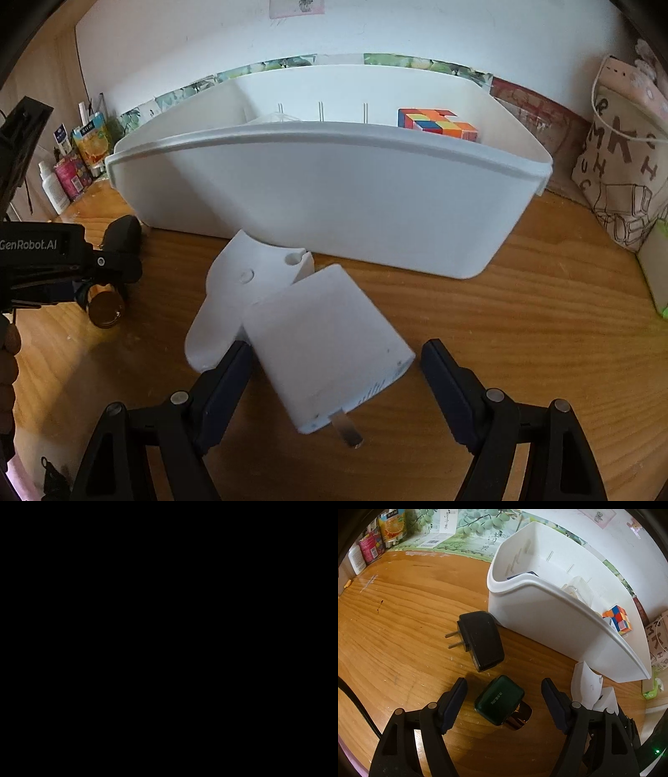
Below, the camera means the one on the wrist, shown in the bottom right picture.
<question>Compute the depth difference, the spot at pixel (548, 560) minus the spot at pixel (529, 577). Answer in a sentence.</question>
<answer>The difference in camera distance, the spot at pixel (548, 560) minus the spot at pixel (529, 577), is 166 millimeters.</answer>
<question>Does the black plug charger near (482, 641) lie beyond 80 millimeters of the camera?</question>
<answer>yes</answer>
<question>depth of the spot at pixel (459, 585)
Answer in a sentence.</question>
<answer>The distance between the lens and the spot at pixel (459, 585) is 160 millimeters.</answer>
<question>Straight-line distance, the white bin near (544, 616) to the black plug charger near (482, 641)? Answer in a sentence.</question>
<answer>The distance from the white bin near (544, 616) to the black plug charger near (482, 641) is 60 millimeters.</answer>
